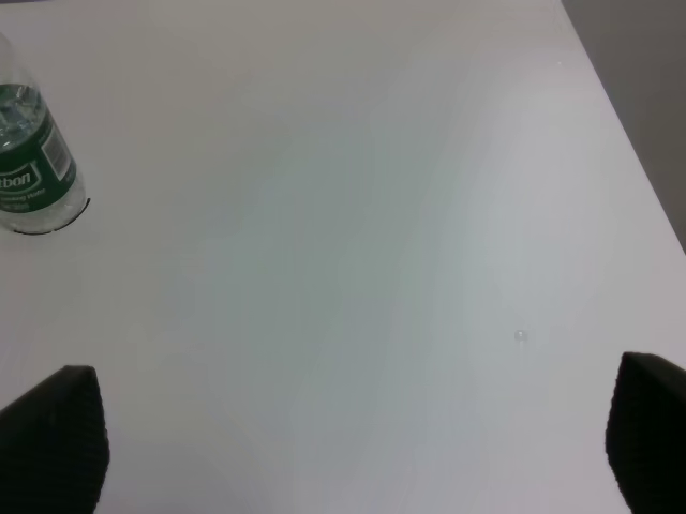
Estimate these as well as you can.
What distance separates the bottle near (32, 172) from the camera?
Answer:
Roughly 15.4 inches.
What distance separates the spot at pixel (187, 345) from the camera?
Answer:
Roughly 14.9 inches.
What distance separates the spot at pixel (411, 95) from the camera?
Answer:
Roughly 20.3 inches.
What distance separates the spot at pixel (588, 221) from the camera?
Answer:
Roughly 17.2 inches.
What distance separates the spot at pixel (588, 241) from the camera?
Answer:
Roughly 16.7 inches.
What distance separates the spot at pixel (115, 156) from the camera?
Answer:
Roughly 18.7 inches.
